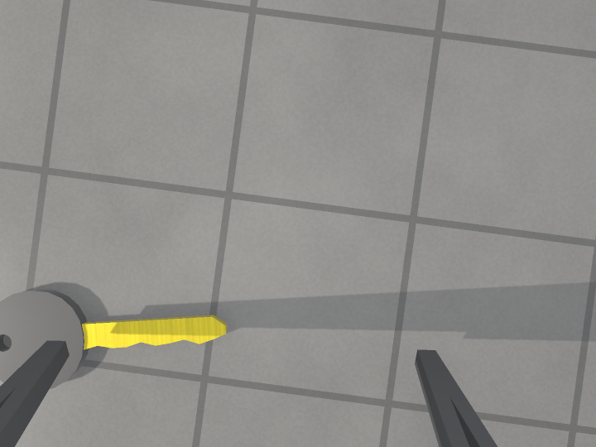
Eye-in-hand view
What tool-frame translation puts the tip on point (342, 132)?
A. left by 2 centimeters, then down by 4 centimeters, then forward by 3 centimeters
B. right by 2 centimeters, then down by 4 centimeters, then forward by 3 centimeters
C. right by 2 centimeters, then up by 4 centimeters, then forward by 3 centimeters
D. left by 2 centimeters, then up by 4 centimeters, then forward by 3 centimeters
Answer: C. right by 2 centimeters, then up by 4 centimeters, then forward by 3 centimeters
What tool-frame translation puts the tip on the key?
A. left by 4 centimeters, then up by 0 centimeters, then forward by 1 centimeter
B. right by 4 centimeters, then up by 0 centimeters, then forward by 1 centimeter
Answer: A. left by 4 centimeters, then up by 0 centimeters, then forward by 1 centimeter
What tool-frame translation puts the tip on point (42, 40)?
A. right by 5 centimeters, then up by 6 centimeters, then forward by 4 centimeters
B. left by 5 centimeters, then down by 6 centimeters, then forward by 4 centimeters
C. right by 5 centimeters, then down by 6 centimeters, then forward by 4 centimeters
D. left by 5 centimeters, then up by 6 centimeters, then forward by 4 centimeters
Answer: D. left by 5 centimeters, then up by 6 centimeters, then forward by 4 centimeters
